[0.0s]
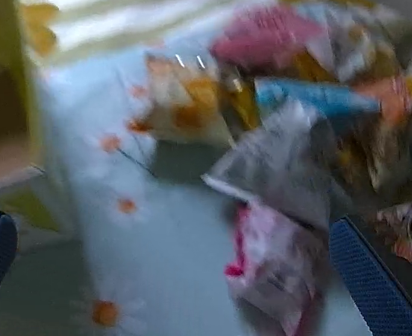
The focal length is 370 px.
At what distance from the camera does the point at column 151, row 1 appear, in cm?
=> 80.9 centimeters
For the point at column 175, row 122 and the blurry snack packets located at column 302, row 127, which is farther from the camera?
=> the point at column 175, row 122
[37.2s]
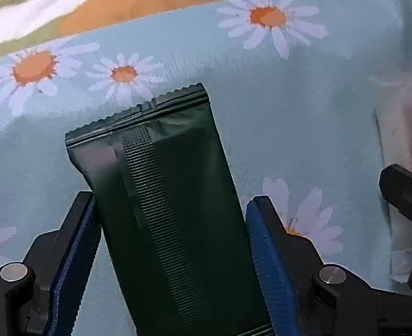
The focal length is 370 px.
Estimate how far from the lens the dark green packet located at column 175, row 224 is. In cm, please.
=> 11.8 centimeters
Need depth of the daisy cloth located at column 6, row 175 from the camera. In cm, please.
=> 15.4 centimeters
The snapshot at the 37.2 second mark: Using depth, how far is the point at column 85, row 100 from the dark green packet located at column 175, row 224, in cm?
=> 8.6 centimeters
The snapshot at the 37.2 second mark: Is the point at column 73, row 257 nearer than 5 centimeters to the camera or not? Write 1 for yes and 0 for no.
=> 0
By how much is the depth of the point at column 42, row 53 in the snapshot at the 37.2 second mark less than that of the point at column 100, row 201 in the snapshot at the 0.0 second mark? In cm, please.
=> 15.6 centimeters
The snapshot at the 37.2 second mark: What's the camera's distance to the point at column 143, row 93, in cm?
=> 17.2 centimeters
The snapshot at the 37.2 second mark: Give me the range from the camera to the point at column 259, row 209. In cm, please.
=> 11.3 centimeters
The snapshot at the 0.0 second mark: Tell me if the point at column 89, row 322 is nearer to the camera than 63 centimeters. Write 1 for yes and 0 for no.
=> 1
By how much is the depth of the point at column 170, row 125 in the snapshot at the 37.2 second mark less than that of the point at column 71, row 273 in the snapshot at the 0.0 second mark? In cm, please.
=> 17.9 centimeters
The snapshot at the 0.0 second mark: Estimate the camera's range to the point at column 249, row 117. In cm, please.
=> 38.1 centimeters
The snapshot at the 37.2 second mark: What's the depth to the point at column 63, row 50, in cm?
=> 18.4 centimeters
